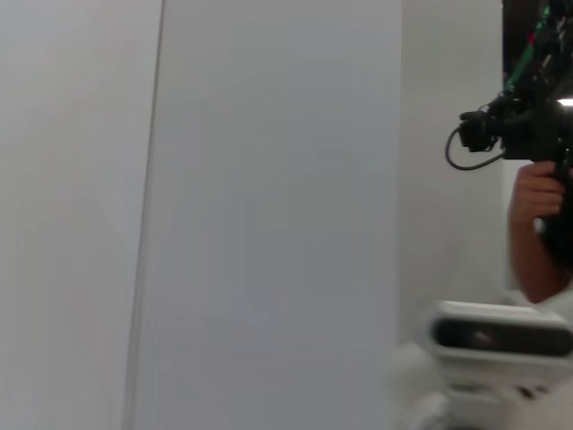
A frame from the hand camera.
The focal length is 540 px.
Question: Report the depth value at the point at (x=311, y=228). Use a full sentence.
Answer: The point at (x=311, y=228) has a depth from the camera of 31.9 in.

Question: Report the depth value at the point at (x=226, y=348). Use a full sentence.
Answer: The point at (x=226, y=348) has a depth from the camera of 30.9 in.

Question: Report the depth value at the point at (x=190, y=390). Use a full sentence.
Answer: The point at (x=190, y=390) has a depth from the camera of 30.6 in.

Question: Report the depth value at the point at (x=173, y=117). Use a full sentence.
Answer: The point at (x=173, y=117) has a depth from the camera of 33.7 in.

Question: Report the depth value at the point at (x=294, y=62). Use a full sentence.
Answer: The point at (x=294, y=62) has a depth from the camera of 34.5 in.

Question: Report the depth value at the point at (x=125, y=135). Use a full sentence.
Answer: The point at (x=125, y=135) has a depth from the camera of 30.0 in.

